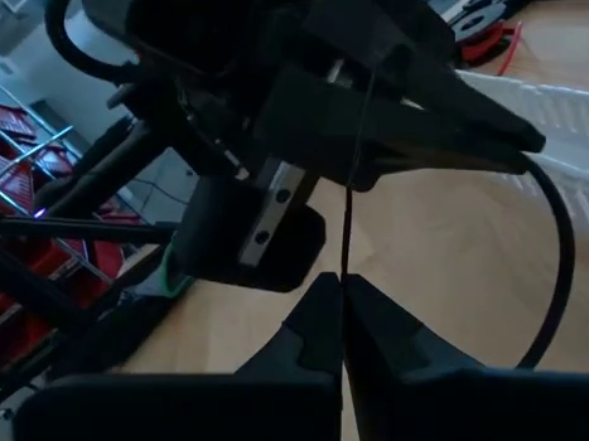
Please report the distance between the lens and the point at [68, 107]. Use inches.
130.2
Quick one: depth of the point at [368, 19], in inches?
5.0
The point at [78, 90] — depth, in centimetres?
328.3
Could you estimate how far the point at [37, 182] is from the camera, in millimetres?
2082
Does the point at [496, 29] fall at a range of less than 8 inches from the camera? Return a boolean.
False
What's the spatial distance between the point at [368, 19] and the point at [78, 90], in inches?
147.1
